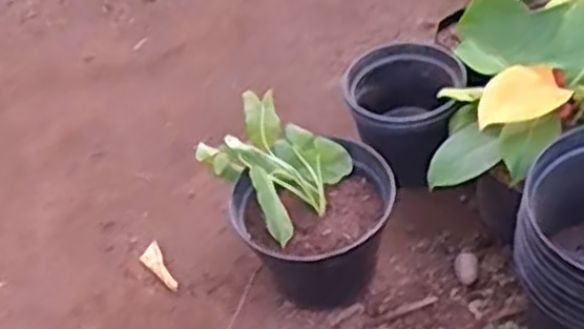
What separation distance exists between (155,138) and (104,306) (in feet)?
0.90

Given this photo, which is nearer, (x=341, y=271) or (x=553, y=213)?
(x=553, y=213)

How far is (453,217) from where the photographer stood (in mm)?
929

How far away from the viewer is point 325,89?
1.10m

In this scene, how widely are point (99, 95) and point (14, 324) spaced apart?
0.37 metres

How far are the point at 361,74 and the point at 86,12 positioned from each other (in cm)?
46.0

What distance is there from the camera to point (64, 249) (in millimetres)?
938

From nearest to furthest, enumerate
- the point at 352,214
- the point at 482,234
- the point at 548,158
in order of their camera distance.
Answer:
the point at 548,158, the point at 352,214, the point at 482,234

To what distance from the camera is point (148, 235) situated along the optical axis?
3.142ft

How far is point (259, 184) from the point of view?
2.600 feet

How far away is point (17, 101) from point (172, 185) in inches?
11.32

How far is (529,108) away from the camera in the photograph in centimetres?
76.9

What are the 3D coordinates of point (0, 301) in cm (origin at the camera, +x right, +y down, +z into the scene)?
(-33.3, 15.6, 90.4)

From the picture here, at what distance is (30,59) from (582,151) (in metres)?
0.77

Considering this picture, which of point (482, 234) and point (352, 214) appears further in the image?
point (482, 234)

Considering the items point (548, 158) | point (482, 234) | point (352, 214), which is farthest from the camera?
point (482, 234)

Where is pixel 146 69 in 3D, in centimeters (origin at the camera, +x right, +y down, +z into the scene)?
(-21.0, -13.6, 115.3)

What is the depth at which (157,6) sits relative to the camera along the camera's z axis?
1192 mm

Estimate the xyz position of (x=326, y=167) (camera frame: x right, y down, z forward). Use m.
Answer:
(0.037, 0.004, 0.856)

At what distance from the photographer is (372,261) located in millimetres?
888

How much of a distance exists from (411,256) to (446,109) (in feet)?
0.56

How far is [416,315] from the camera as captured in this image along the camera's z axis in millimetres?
853

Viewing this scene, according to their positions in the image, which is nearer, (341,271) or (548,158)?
(548,158)
